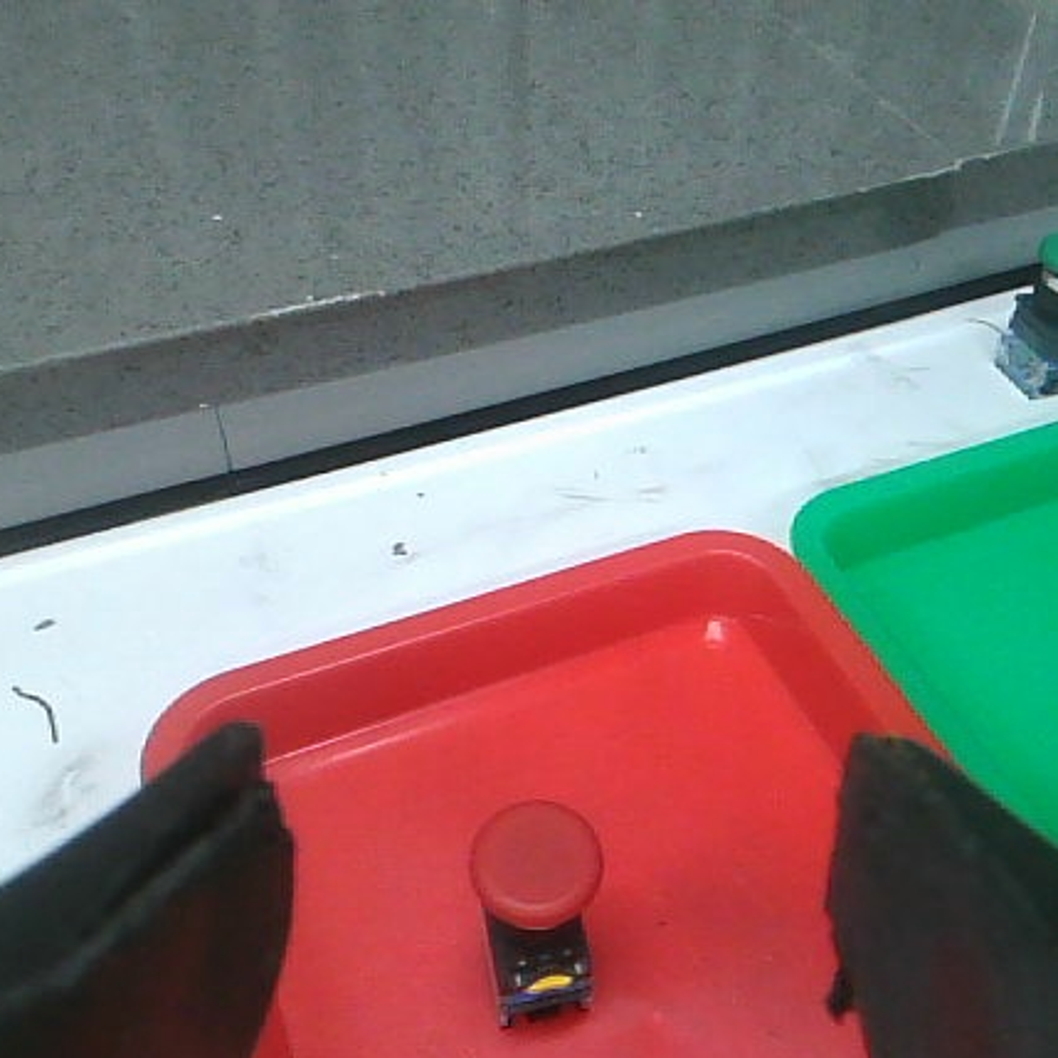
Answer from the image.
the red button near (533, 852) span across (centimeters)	3.6
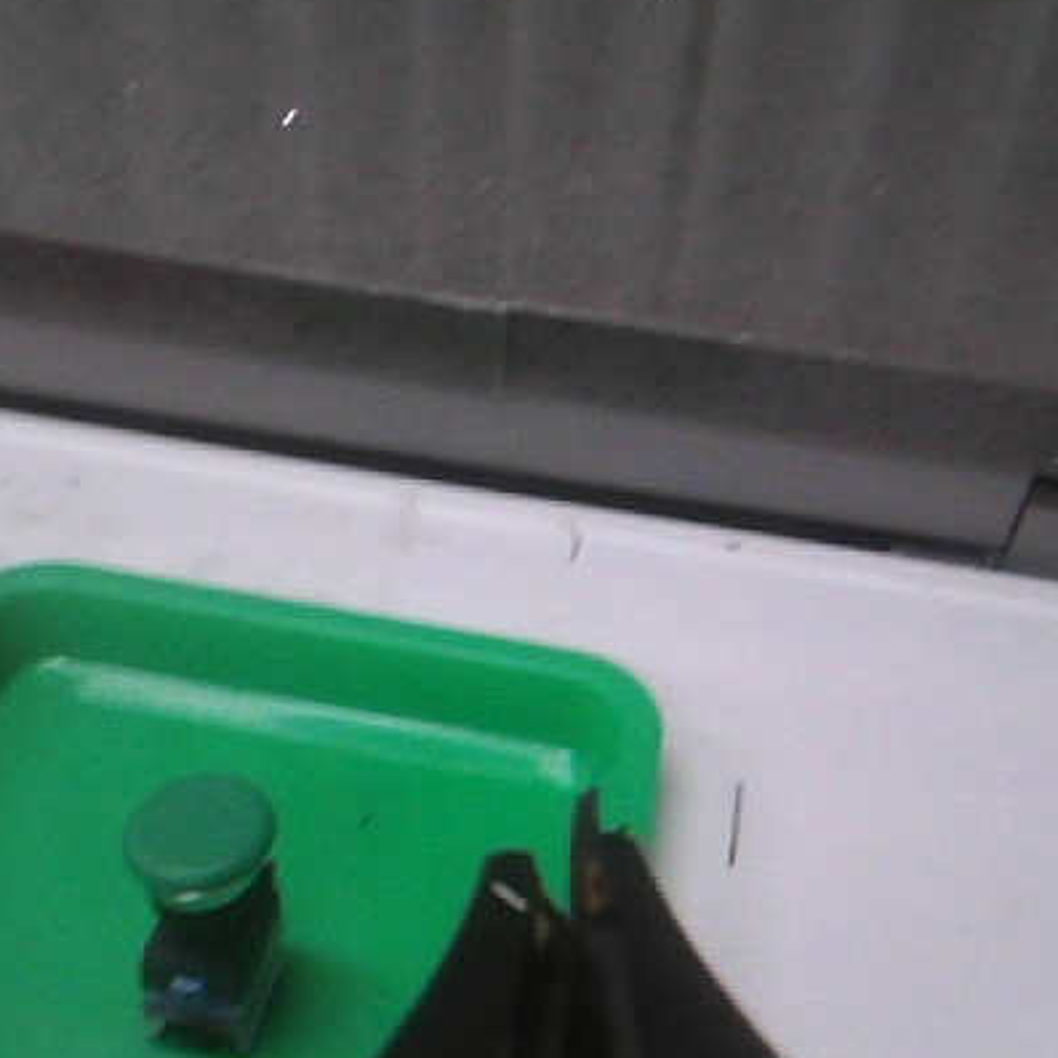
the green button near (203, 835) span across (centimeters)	3.6
